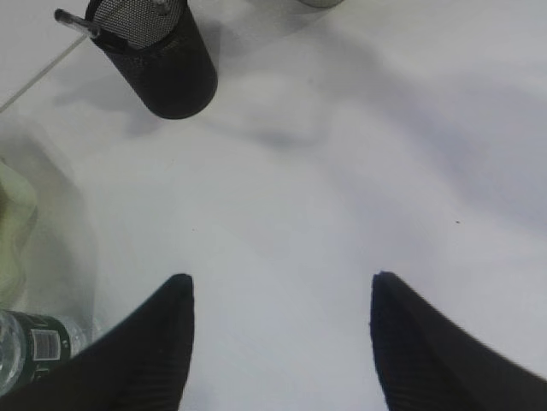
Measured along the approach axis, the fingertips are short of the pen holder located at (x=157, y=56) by 24.0 cm.
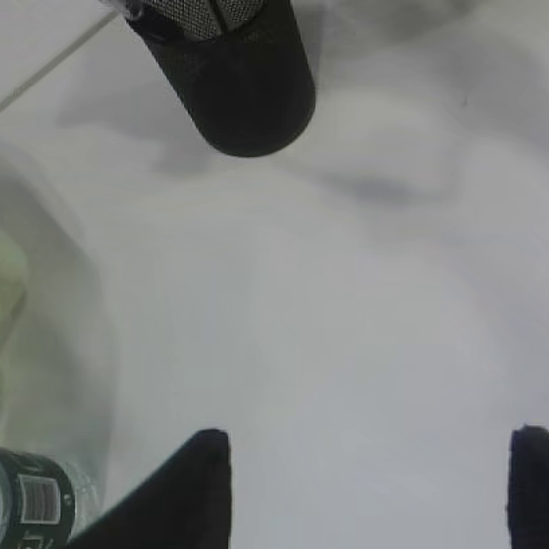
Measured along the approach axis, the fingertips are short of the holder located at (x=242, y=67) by 25.1 cm.
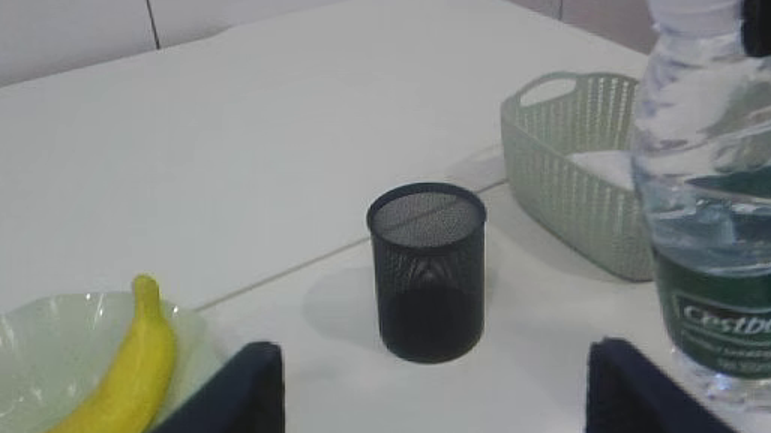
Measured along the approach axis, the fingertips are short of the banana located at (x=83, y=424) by 26.6 cm.
